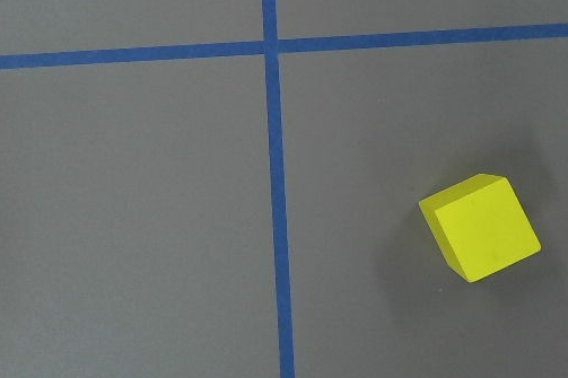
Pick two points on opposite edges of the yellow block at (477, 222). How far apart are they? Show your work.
Actual size ≈ 6.3 cm
Edges: (458, 183), (502, 269)
Apparent size = √((502 − 458)² + (269 − 183)²) = 97 px
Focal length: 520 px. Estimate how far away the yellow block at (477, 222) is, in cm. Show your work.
Distance from the camera = focal length × actual size ÷ apparent size = 520 × 6.3 ÷ 97 = 33.8 cm
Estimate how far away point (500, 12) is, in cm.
37.7
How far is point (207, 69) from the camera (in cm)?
38.1
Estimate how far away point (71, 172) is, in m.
0.379
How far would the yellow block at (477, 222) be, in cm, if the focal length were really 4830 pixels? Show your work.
Distance from the camera = focal length × actual size ÷ apparent size = 4830 × 6.3 ÷ 97 = 313.7 cm
